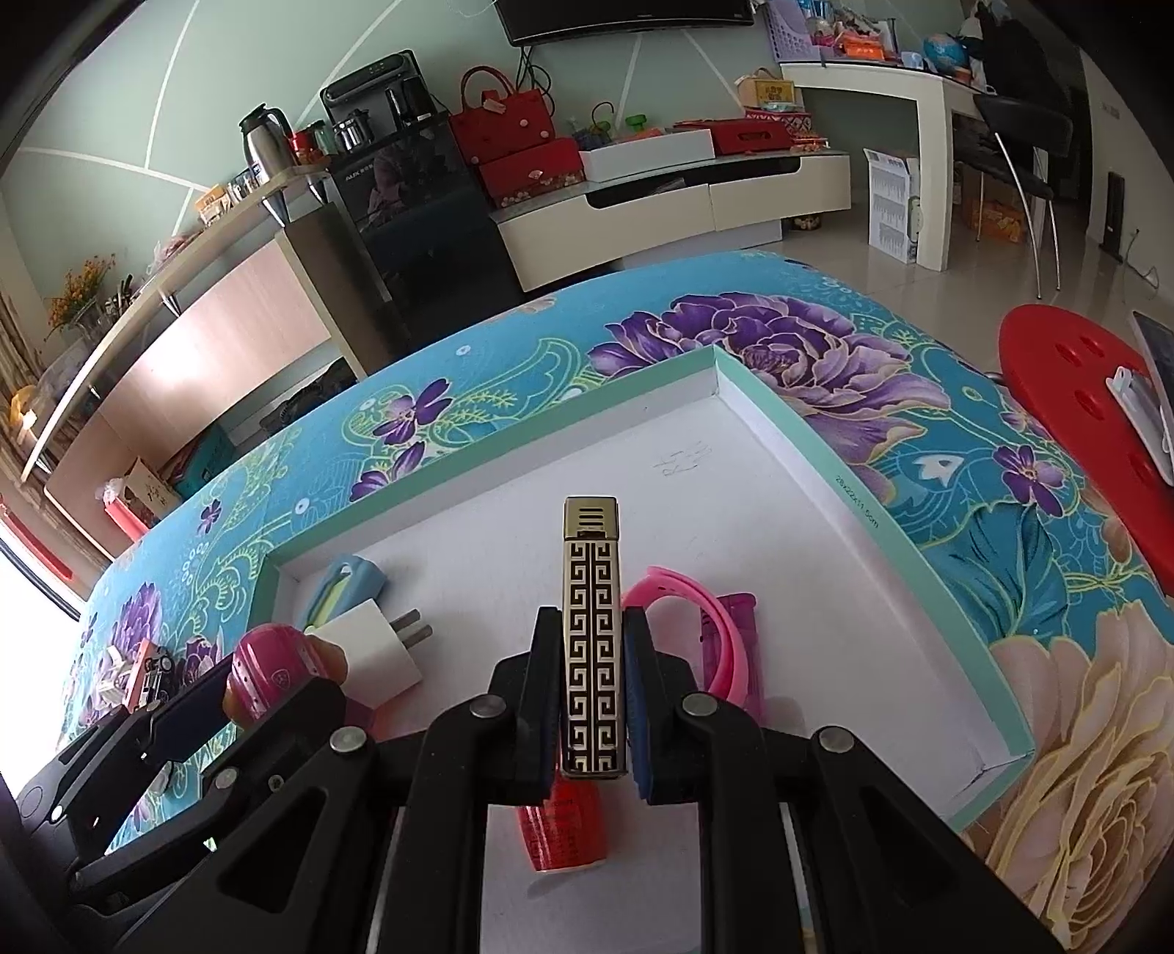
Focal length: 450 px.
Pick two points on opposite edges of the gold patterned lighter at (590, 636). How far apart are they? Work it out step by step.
Real size ≈ 1.4 cm
Opposite edges: (564, 637), (622, 636)
Size in the image = √((622 − 564)² + (637 − 636)²) = 58 px
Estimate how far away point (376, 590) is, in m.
0.205
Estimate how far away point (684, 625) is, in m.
0.159
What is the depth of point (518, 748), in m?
0.071
